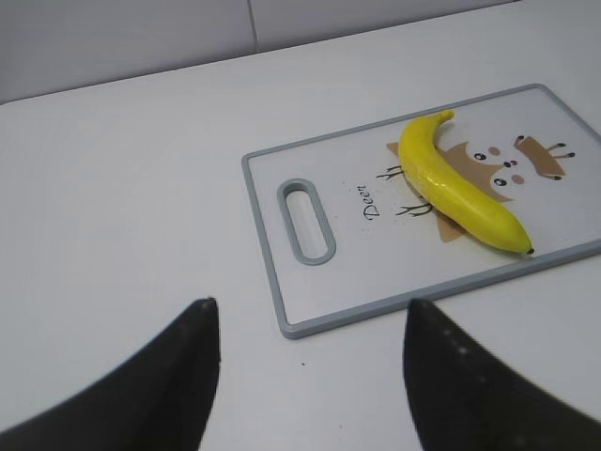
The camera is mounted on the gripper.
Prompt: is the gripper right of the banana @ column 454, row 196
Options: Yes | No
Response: No

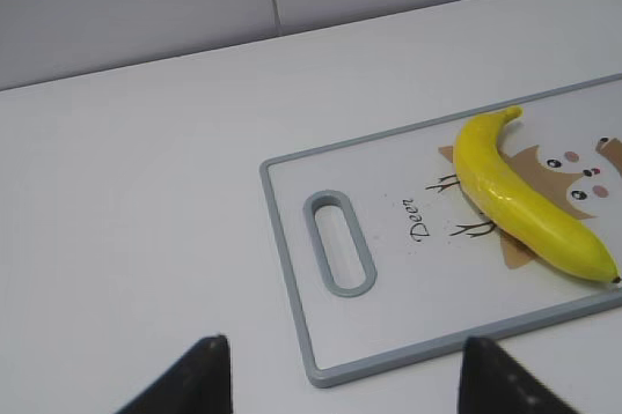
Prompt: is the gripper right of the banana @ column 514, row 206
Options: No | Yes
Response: No

